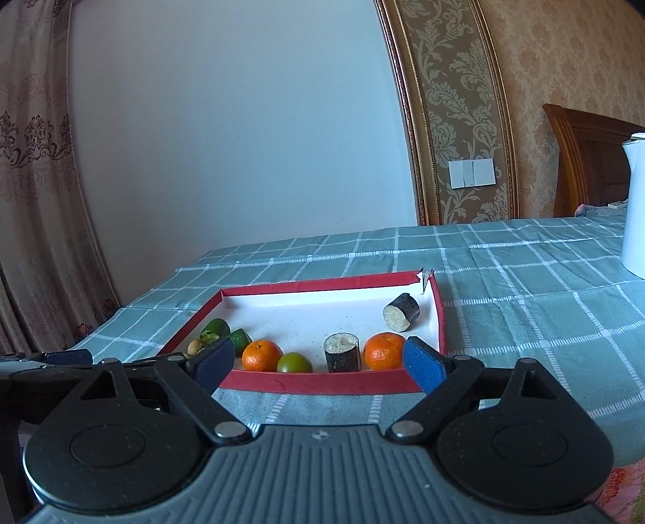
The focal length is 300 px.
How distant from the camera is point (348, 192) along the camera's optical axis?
0.95 meters

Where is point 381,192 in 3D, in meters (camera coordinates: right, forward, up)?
(0.200, 0.942, 0.247)

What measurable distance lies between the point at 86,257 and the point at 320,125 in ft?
3.44

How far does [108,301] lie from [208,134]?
80.9 centimetres

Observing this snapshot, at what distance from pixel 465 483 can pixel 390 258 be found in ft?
1.77

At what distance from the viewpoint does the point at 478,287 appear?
0.39 meters

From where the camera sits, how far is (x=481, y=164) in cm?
85.5

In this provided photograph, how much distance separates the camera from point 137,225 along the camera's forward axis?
1005 mm

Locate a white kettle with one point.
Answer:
(635, 205)

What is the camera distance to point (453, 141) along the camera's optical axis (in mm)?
837

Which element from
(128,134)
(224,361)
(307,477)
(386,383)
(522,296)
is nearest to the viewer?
(307,477)

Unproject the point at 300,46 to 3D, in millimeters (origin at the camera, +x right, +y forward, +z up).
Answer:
(-62, 789, 729)

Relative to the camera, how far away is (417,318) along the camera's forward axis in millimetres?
353

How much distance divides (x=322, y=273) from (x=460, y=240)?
29.9 cm

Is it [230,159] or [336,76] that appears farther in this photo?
[230,159]

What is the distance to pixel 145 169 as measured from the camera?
3.077ft

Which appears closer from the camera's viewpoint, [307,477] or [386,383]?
[307,477]

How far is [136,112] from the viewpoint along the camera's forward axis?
34.01 inches
